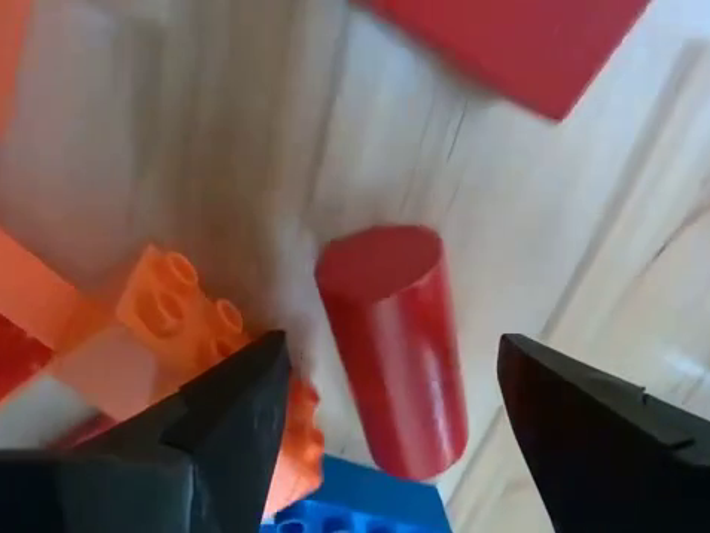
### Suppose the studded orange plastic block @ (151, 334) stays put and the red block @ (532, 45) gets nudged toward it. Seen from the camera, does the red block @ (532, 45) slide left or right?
Left

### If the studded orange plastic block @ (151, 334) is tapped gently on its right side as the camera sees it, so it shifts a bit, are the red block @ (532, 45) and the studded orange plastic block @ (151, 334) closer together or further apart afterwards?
Further apart

